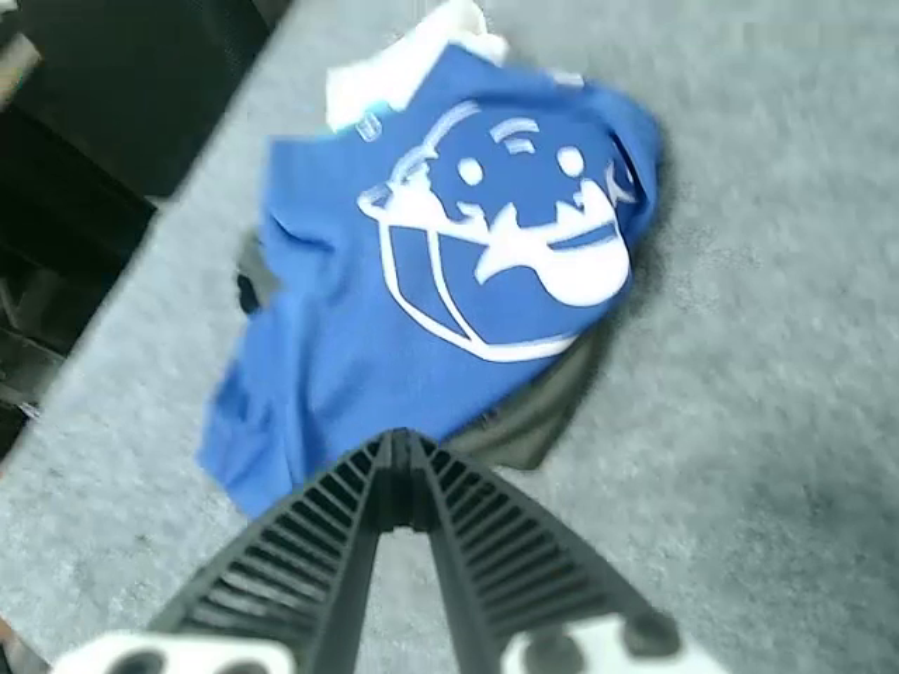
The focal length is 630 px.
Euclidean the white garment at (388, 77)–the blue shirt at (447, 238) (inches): 6.0
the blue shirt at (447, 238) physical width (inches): 9.1
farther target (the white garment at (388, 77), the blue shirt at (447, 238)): white garment
